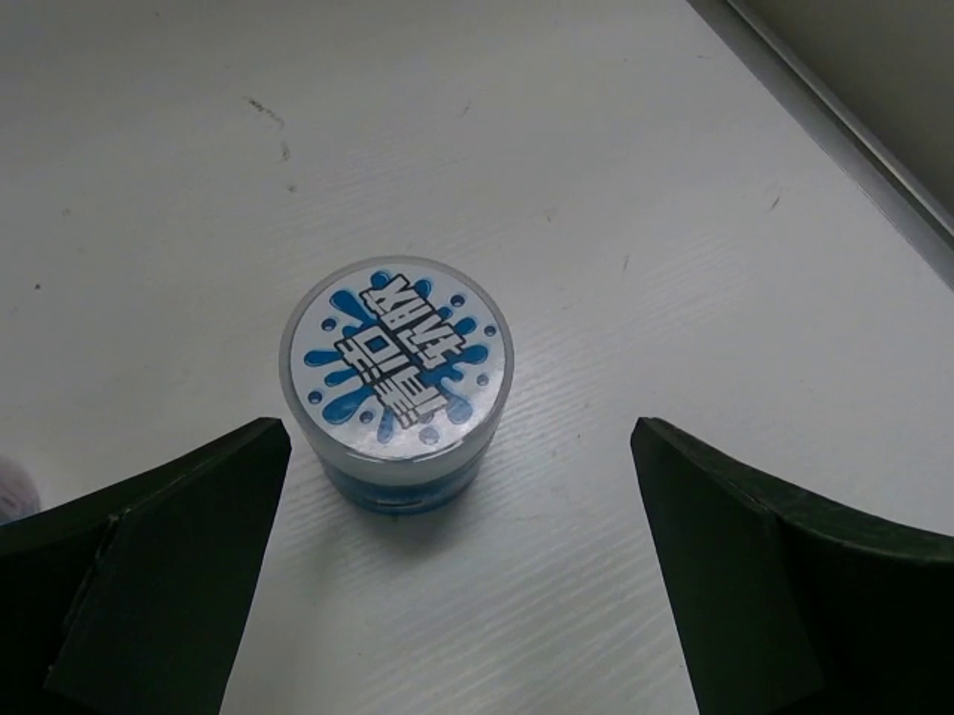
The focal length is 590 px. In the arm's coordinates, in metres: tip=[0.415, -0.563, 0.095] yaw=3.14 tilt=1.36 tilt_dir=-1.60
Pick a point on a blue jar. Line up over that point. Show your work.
Blue jar: pixel (395, 346)
Spot straight below the gripper: (457, 430)
Error right in the picture ≈ -0.017 m
Error up in the picture ≈ 0.023 m
Picture right, in the arm's axes = (cos(yaw), sin(yaw)) = (cos(3.14), sin(3.14)) = (-1.000, 0.002)
Picture up, in the arm's axes = (-sin(yaw), cos(yaw)) = (-0.002, -1.000)
Move = error right · picture right + error up · picture up = -0.017 · (-1.000, 0.002) + 0.023 · (-0.002, -1.000) = (0.017, -0.023) m
Target = tip + move = (0.415, -0.563) + (0.017, -0.023) = (0.432, -0.586) m
Distance to move = √(0.017² + (-0.023)²) = 0.029 m
Lined up already (within 0.02 m)? 0.029 ≥ 0.02, so no
